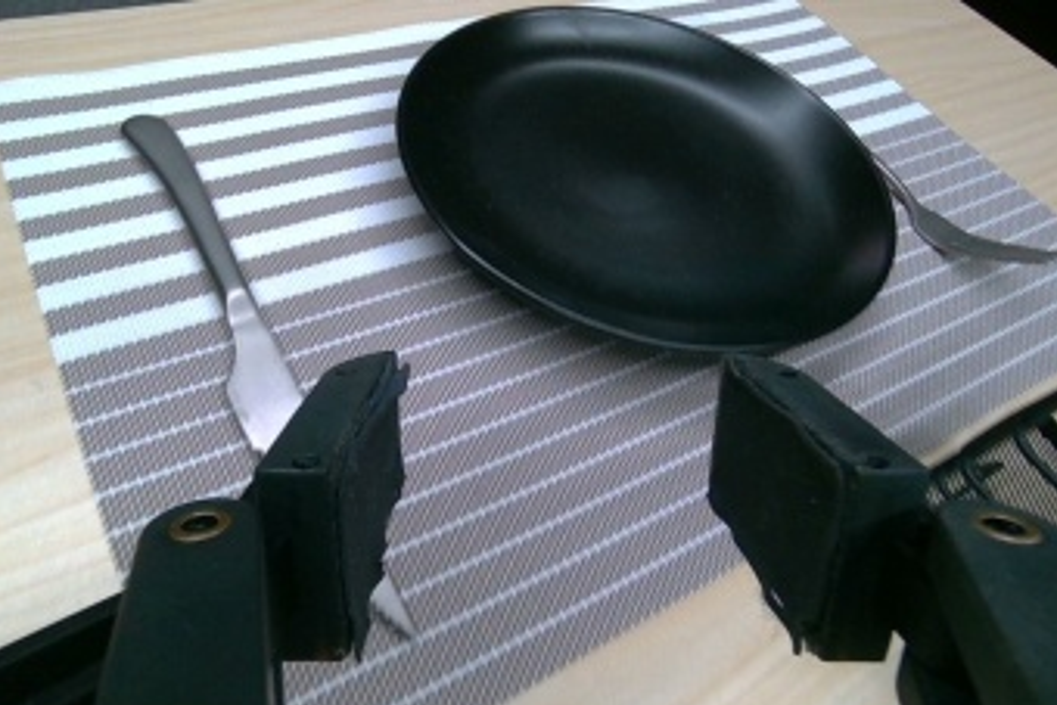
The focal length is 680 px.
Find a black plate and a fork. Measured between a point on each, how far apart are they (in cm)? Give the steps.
Black plate: at (648, 172), depth ≈ 30.0 cm
Fork: at (955, 234), depth ≈ 31.8 cm
Offset in the image plane ≈ 15.2 cm
Depth offset = 31.8 - 30.0 = 1.8 cm
Straight-line distance = sqrt(offset in the image plane^2 + depth offset^2) = sqrt(15.2^2 + 1.8^2) = 15.3 cm
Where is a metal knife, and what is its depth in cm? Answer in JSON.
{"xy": [216, 265], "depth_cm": 24.0}
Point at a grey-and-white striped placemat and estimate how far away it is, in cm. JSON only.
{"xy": [542, 451], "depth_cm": 22.3}
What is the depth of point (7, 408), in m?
0.20
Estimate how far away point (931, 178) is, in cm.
34.5
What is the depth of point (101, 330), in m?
0.22
